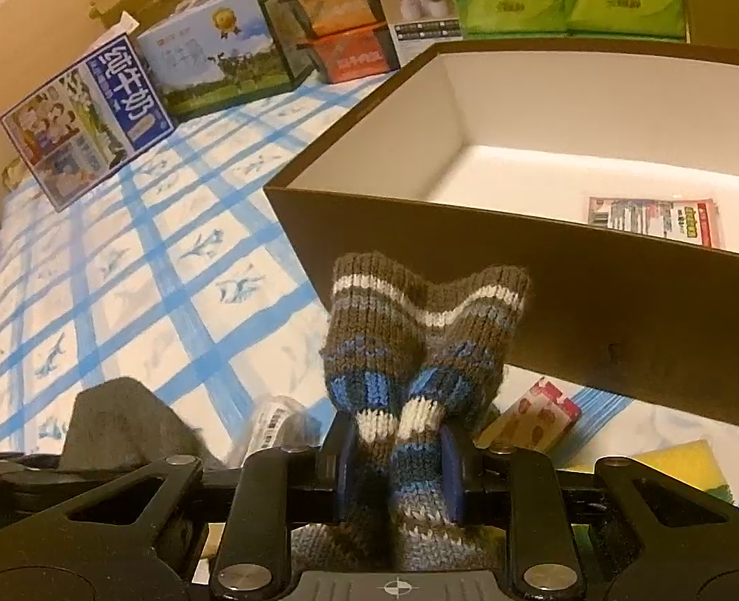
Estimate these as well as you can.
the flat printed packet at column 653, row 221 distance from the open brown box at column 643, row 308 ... 18 cm.
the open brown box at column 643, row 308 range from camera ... 22 cm.
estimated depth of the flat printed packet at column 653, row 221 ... 36 cm.
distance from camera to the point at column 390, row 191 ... 43 cm.
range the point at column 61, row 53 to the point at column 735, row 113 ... 171 cm.
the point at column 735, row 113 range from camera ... 32 cm.
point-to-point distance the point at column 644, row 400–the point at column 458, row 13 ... 49 cm.
